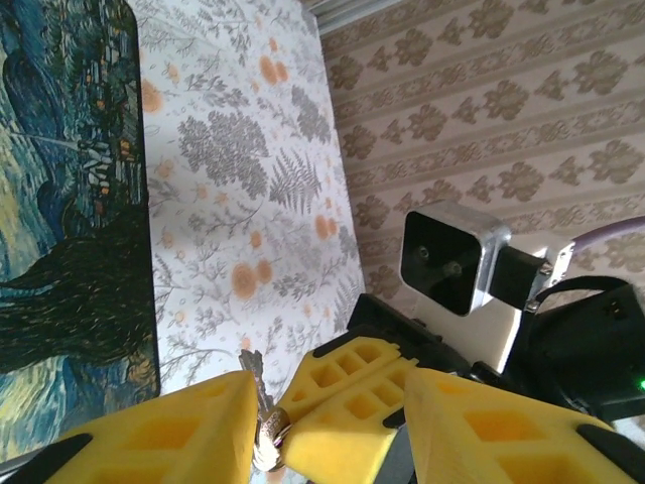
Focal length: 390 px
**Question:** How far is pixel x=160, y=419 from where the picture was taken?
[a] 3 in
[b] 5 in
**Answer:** [a]

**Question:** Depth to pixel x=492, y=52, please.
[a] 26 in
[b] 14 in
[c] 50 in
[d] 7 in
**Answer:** [a]

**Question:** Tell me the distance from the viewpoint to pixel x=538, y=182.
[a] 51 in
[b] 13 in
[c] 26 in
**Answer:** [c]

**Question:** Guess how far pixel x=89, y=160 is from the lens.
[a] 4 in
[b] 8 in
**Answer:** [b]

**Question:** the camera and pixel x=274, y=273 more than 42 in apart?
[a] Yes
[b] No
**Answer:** [b]

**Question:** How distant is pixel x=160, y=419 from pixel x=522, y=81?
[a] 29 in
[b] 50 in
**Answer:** [a]

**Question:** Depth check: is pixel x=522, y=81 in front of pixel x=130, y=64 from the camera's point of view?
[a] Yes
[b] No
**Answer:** [b]

